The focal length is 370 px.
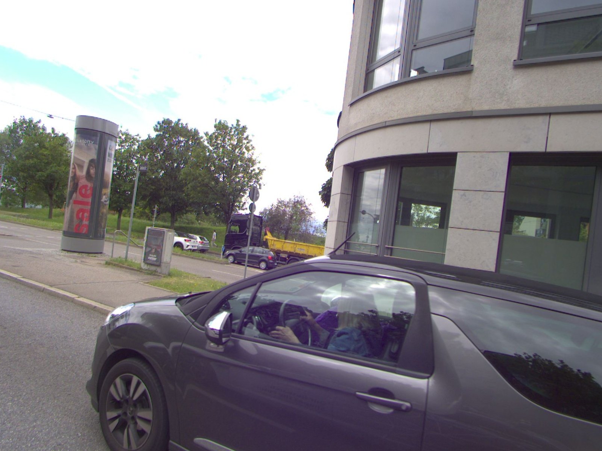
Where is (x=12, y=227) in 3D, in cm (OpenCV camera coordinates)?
(-2039, 13, 2514)

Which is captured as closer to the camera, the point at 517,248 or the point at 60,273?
the point at 517,248

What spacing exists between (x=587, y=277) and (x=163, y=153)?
41.4 meters

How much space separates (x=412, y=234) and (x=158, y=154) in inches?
1681

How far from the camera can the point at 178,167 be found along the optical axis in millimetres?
39290

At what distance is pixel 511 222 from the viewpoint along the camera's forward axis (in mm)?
5055

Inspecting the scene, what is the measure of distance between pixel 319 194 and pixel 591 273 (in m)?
8.83

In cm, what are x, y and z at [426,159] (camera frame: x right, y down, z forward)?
(187, -95, 570)

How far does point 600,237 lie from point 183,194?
127 ft

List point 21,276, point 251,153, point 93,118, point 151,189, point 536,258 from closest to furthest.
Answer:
point 536,258 < point 21,276 < point 93,118 < point 251,153 < point 151,189

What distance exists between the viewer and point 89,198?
13.1 metres

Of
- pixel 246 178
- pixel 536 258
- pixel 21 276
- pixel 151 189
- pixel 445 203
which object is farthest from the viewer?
pixel 151 189

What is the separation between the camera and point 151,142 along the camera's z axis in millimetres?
40088

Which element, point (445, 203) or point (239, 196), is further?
point (239, 196)

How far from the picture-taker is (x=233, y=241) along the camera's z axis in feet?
97.2

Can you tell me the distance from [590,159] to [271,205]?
36187mm

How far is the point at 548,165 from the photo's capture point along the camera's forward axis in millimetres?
4906

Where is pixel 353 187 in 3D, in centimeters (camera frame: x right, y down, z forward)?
(97, -68, 694)

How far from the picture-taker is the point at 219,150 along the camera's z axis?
32642mm

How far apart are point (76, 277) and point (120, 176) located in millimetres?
33202

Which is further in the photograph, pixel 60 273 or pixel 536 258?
pixel 60 273

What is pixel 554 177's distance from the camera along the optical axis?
21.9 feet

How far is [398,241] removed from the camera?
5862mm
